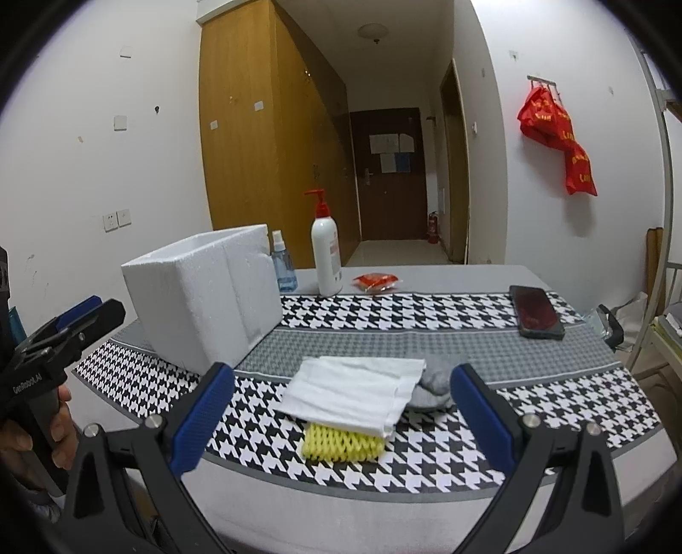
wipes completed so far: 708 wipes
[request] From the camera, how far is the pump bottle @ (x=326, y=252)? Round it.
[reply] Approx. 47 centimetres.
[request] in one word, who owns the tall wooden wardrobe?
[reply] unknown
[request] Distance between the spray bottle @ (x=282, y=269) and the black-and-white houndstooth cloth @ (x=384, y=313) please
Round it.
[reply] Approx. 24 centimetres.
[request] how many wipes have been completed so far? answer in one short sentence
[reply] 708 wipes have been completed so far.
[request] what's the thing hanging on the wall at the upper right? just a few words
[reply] red plastic bags
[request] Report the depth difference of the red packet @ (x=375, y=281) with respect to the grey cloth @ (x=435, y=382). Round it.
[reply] Approx. 27 centimetres.
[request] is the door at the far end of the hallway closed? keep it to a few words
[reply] yes, it's closed
